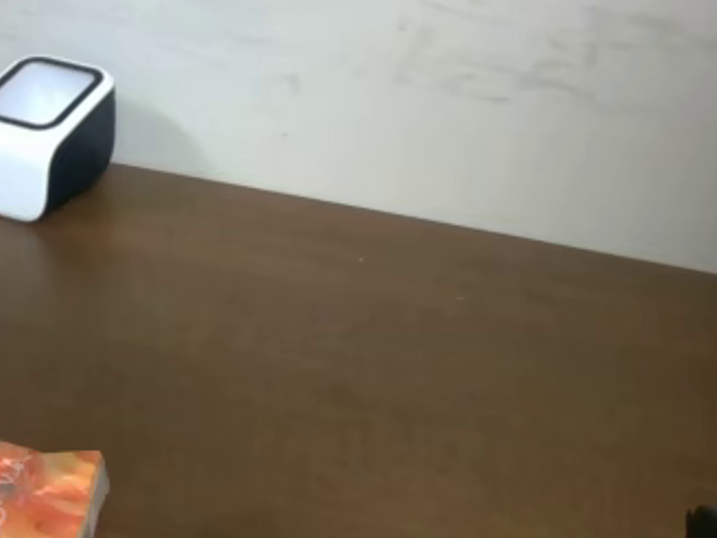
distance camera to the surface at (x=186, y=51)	58.2 cm
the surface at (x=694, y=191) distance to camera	61.1 cm
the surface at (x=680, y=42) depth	55.8 cm
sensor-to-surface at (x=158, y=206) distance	56.5 cm
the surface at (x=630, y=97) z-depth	57.9 cm
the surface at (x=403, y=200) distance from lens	63.1 cm
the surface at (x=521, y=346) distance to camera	47.5 cm
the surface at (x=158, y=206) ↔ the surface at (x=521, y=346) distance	30.1 cm
